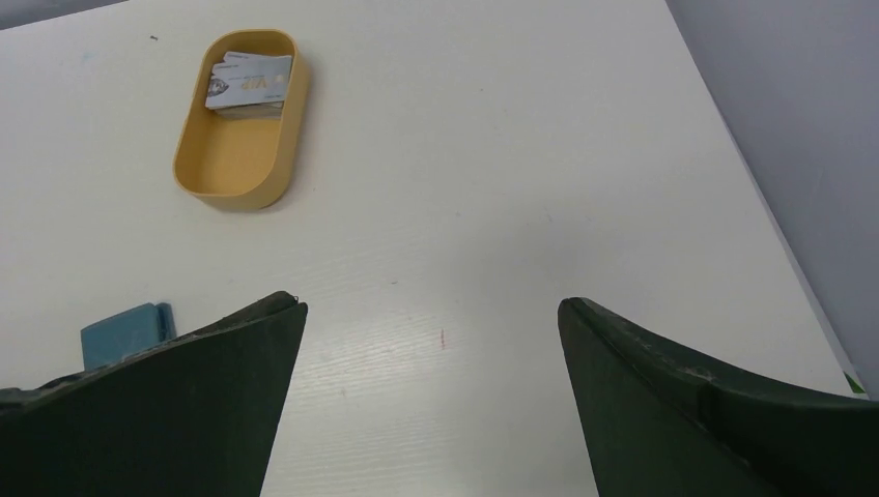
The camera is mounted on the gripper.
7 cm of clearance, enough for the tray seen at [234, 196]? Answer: no
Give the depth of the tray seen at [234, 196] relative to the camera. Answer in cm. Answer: approx. 40.4 cm
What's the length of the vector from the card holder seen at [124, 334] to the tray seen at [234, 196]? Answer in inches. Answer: approx. 6.1 in
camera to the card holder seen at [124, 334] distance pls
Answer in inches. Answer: approx. 15.4 in
